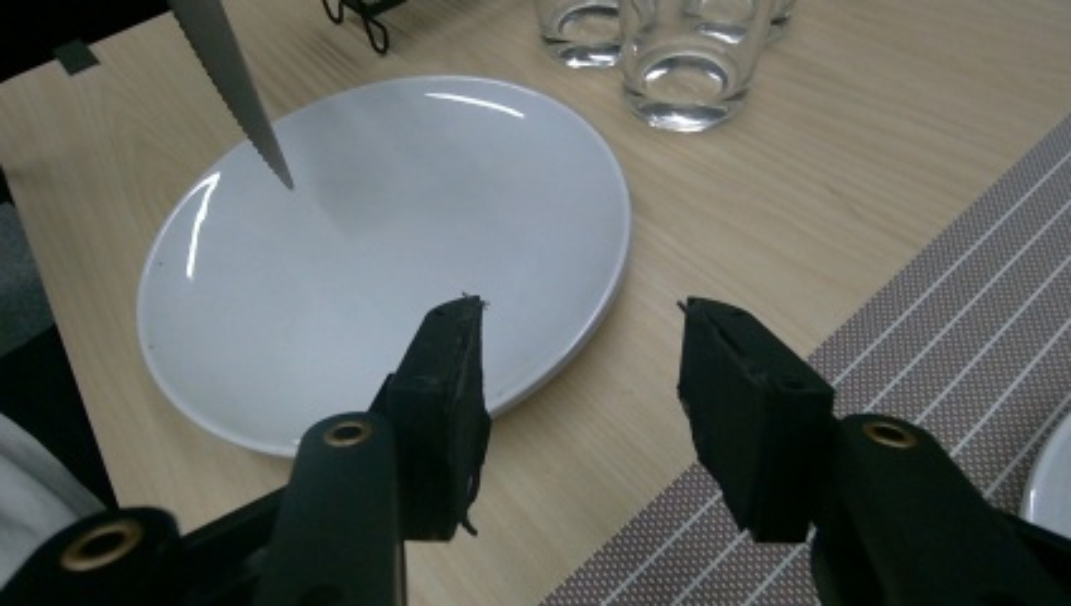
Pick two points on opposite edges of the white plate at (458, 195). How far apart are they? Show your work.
Physical size ≈ 19.7 cm
Edges: (139, 310), (631, 208)
Size in the image = sqrt((631 - 139)^2 + (310 - 208)^2) = 502 px
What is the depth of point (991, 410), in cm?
18.0
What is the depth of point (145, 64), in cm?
37.5
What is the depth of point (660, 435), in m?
0.187
